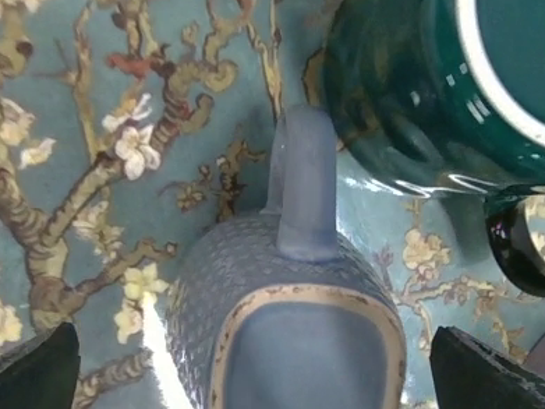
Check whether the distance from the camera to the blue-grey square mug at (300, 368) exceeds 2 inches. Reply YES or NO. YES
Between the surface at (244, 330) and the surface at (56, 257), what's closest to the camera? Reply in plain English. The surface at (244, 330).
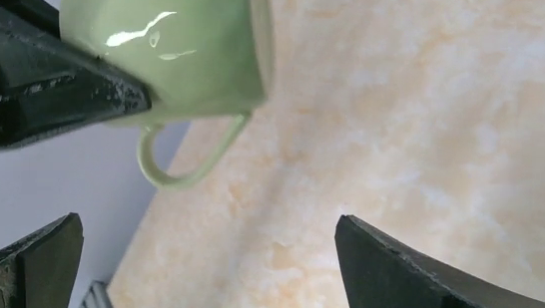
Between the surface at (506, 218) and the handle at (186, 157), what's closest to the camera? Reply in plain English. The surface at (506, 218) is the nearer one.
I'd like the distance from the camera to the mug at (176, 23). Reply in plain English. Its depth is about 6.6 inches.
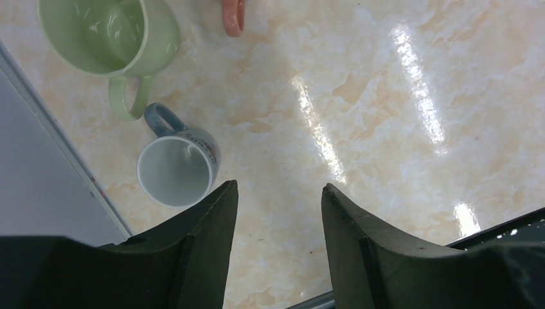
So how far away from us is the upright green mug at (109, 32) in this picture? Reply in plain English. I'd say 11.7 inches.
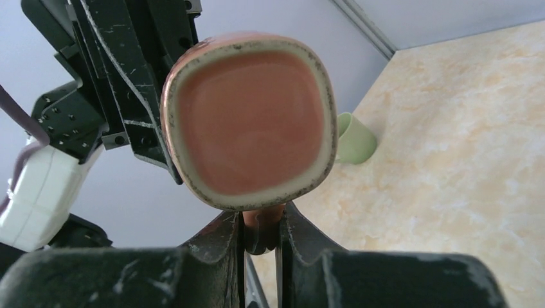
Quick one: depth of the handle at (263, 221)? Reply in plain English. Around 4.1 inches.
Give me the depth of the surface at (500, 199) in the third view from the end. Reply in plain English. Around 12.4 inches.
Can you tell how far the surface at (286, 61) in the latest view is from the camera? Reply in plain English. Approximately 2.9 inches.
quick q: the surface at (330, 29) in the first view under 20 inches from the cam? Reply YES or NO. YES
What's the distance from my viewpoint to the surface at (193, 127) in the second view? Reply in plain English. It's 27.3 inches away.
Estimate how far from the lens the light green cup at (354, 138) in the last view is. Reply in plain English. Roughly 22.6 inches from the viewpoint.
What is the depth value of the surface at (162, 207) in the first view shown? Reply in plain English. Close to 8.3 inches.
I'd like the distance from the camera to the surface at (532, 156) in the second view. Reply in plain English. Close to 12.3 inches.
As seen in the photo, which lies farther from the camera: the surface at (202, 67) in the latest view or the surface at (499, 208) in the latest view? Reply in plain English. The surface at (499, 208) in the latest view, it's more distant.
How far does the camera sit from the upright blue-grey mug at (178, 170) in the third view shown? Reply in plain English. 11.4 inches, roughly.
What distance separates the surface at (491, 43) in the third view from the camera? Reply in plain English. The surface at (491, 43) in the third view sits about 11.8 inches away.
